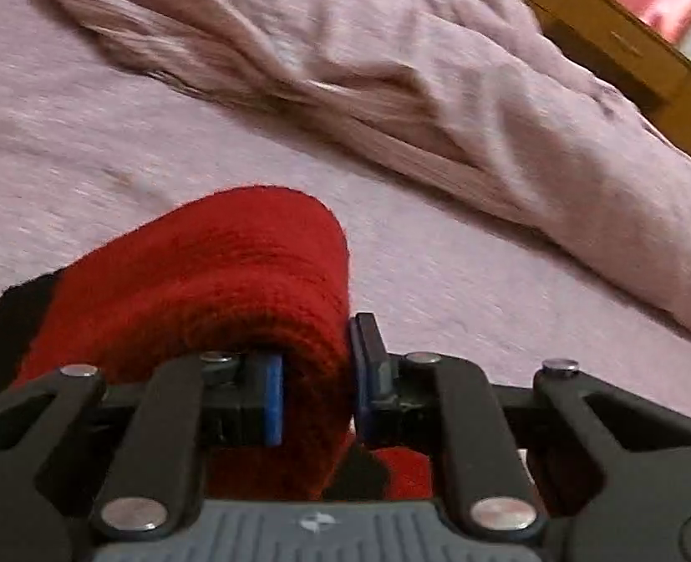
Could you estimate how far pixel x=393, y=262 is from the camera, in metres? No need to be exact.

It's about 0.56 metres away.

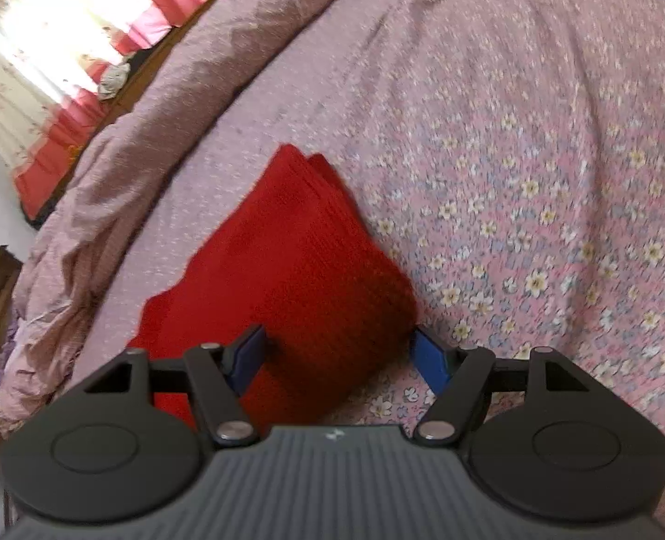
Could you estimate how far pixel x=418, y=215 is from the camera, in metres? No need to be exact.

It's about 0.19 metres away.

